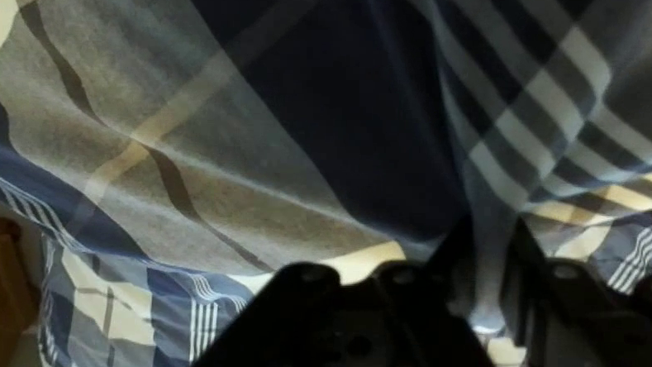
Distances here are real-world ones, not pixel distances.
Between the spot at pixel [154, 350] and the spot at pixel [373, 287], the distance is 37.6 in.
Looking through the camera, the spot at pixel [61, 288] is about 39.5 in away.
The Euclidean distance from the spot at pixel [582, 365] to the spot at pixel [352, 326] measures 1.6 in.
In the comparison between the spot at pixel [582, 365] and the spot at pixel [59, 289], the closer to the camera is the spot at pixel [582, 365].
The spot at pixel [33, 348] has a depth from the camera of 78.1 in.
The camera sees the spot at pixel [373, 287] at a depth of 4.7 in.
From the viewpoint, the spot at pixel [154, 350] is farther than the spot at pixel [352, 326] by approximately 35.0 in.
